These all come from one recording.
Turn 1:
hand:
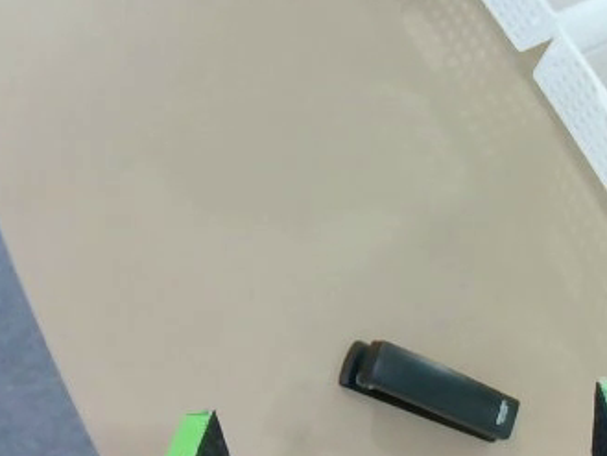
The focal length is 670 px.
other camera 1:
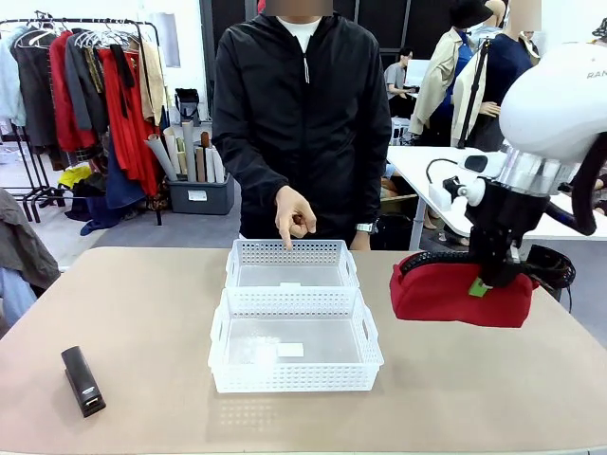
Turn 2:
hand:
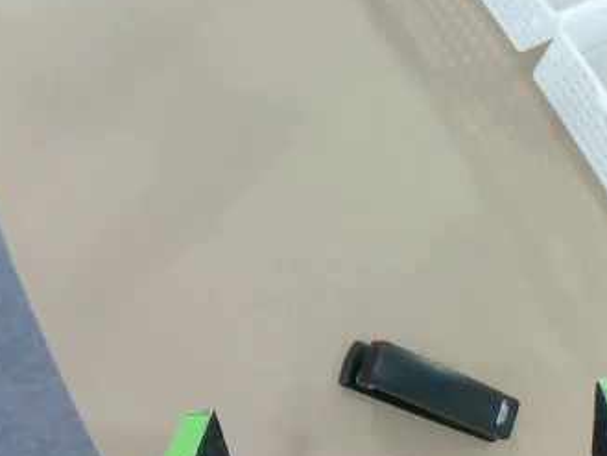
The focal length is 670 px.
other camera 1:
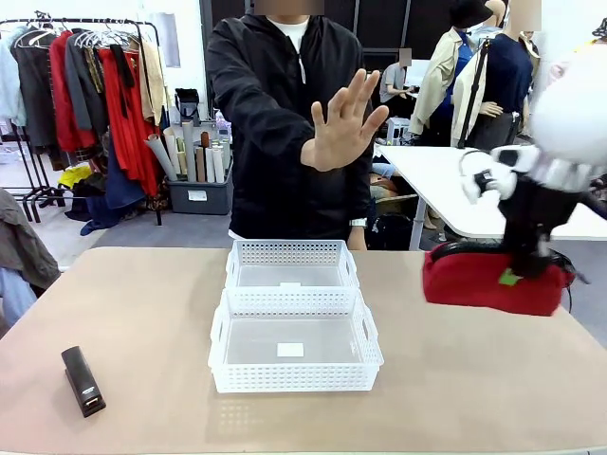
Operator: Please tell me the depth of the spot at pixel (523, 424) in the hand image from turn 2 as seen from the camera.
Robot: about 455 mm
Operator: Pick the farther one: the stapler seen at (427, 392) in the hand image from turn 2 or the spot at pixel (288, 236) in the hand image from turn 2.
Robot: the spot at pixel (288, 236) in the hand image from turn 2
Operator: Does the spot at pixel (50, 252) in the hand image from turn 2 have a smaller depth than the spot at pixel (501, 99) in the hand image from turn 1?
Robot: yep
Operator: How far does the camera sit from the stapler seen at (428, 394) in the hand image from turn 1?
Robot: about 408 mm
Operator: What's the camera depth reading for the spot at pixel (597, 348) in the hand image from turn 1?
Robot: about 479 mm
